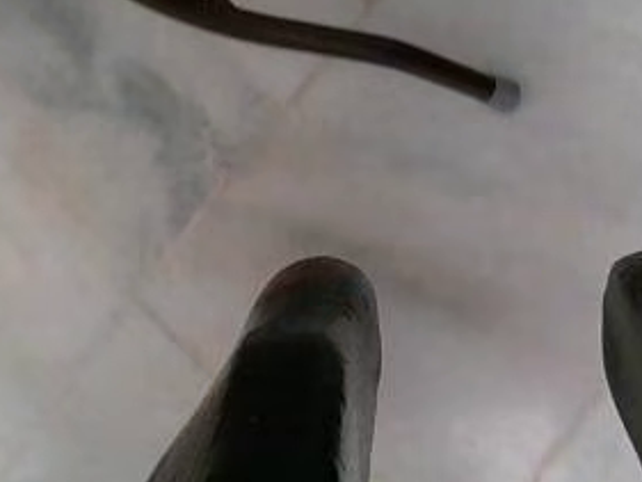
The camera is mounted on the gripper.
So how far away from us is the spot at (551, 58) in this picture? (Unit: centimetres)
72.7

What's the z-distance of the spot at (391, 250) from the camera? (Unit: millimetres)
706

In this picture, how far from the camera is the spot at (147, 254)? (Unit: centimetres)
73.3

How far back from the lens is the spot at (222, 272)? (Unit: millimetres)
721

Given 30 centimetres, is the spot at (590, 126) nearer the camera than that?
No.

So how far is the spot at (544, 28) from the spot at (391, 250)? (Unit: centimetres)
22.1

